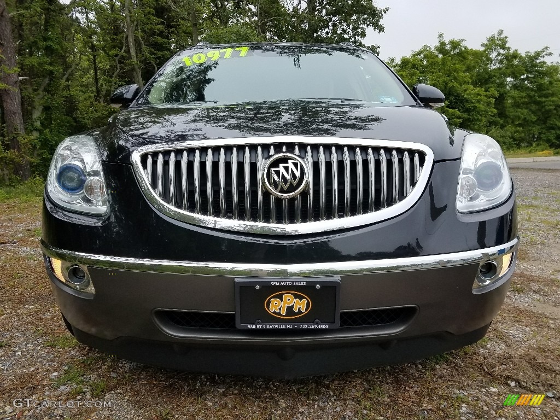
At its longest, the front windshield glass measures roughly 144 cm.
At its longest, the front bumper measures roughly 160 cm.
At its longest, the hood at (274, 125) measures roughly 151 cm.
At its longest, the license plate measures roughly 37 cm.
At its longest, the chrome bumper trim strip measures roughly 166 cm.
Of the two, the front windshield glass and the hood at (274, 125), the one nearest the camera is the hood.
From where the picture was taken, the chrome bumper trim strip is about 185 cm away.
